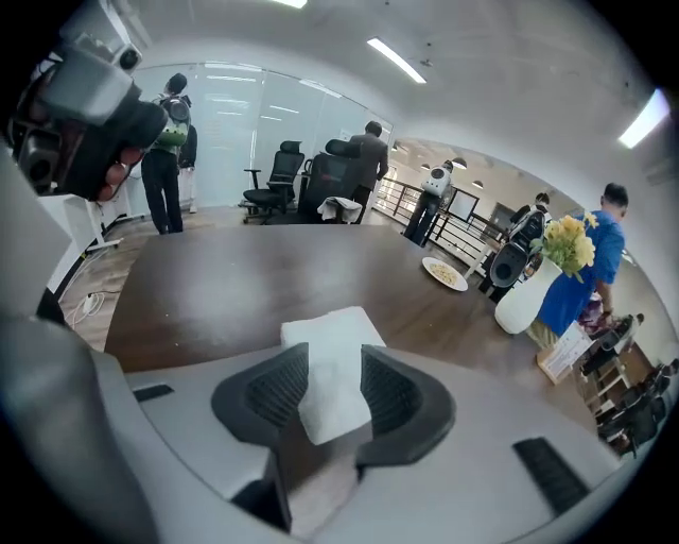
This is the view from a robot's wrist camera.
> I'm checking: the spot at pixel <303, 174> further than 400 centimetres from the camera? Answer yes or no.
no
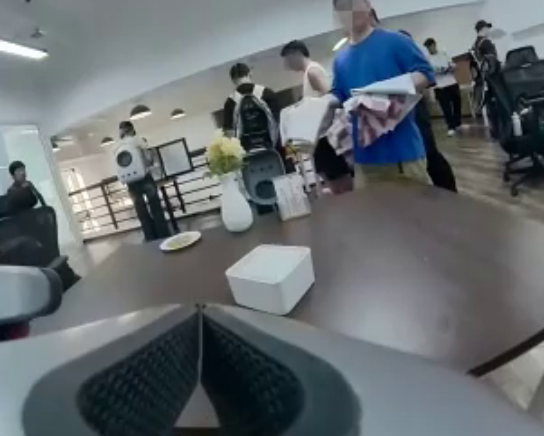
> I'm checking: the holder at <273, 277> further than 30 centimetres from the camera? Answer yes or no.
yes
